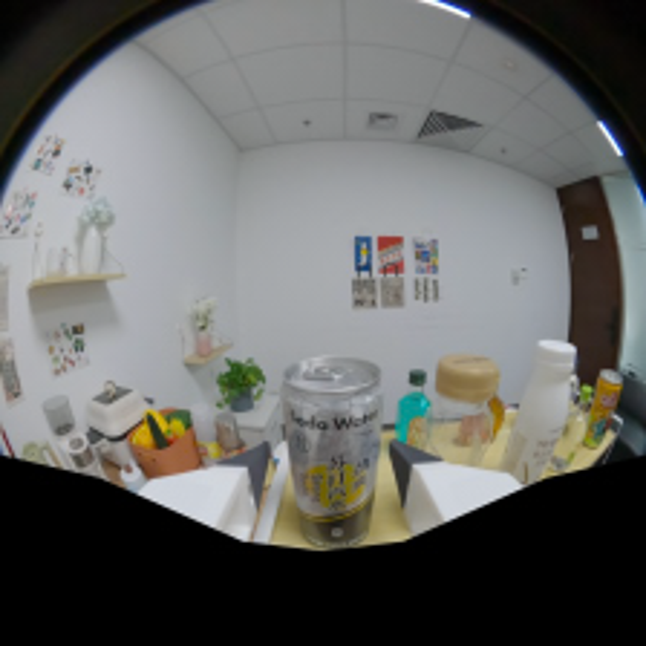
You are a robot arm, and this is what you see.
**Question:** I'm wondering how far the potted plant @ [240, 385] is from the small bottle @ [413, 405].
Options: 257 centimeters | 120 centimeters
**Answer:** 120 centimeters

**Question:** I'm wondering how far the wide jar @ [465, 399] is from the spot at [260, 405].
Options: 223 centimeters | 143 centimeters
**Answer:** 143 centimeters

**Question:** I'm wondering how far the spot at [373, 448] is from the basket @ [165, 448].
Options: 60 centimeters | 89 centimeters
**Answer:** 60 centimeters

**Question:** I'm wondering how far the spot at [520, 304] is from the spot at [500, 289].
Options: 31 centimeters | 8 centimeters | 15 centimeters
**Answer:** 31 centimeters

